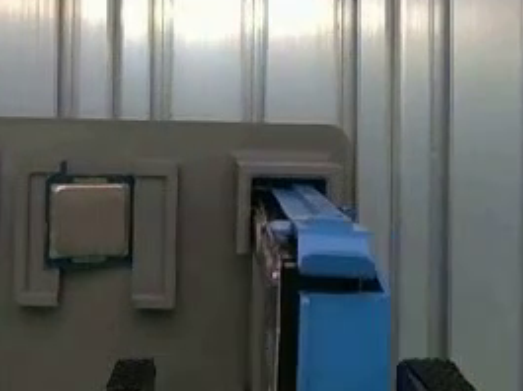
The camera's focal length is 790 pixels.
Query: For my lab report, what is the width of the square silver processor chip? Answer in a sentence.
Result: The real width of the square silver processor chip is roughly 3.2 centimetres.
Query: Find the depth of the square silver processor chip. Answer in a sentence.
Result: The distance between the lens and the square silver processor chip is 31.6 centimetres.
